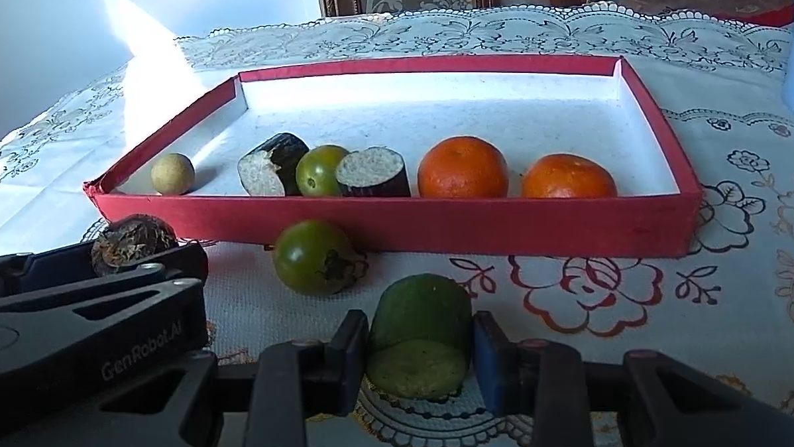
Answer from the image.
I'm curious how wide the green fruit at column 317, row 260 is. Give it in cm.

3.3 cm

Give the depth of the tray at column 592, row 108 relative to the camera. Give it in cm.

33.5 cm

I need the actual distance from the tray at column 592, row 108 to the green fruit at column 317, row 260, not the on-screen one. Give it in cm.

23.6 cm

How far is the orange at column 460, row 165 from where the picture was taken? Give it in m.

0.219 m

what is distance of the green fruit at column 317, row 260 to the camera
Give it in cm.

19.4 cm

